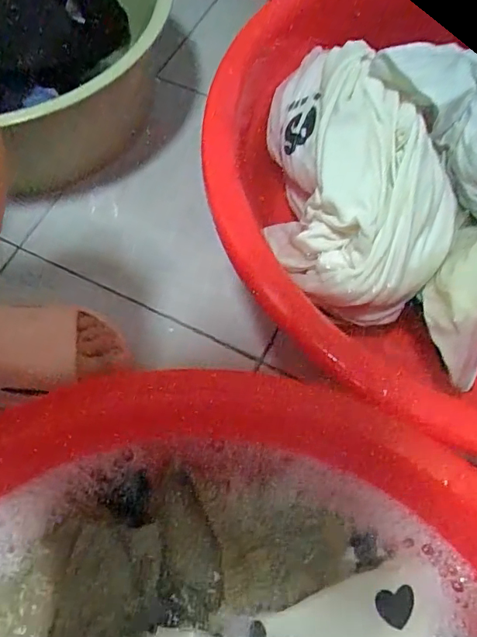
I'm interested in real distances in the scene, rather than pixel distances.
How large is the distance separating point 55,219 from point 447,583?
0.522 meters

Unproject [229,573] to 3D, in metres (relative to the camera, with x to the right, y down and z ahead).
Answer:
(-0.005, 0.164, 0.312)

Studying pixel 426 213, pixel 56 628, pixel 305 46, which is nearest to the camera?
pixel 56 628

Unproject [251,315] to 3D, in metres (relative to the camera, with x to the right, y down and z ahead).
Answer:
(0.013, -0.004, 0.494)

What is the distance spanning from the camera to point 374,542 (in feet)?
1.026

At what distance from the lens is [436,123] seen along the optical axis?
381mm

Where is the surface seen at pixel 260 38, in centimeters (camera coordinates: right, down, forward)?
(1.8, -22.7, 39.7)

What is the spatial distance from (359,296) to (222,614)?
0.238 metres

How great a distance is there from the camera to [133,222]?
56.5 centimetres

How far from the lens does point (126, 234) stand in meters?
0.563

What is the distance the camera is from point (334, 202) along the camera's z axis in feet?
1.204

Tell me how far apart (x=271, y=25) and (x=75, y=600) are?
0.448 m

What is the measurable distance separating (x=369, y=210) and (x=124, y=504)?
0.265 m

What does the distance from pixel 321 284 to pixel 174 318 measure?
0.187 m

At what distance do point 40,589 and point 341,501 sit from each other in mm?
201

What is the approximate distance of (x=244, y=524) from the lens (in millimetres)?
324

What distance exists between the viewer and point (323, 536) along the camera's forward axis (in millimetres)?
317

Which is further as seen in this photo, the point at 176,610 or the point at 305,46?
the point at 305,46

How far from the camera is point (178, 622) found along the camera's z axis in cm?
30.4

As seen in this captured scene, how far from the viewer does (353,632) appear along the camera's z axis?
0.951 ft

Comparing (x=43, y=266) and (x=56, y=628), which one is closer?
(x=56, y=628)

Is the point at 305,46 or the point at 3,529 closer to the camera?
the point at 3,529

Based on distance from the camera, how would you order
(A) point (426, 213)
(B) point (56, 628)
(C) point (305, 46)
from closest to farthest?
(B) point (56, 628) < (A) point (426, 213) < (C) point (305, 46)
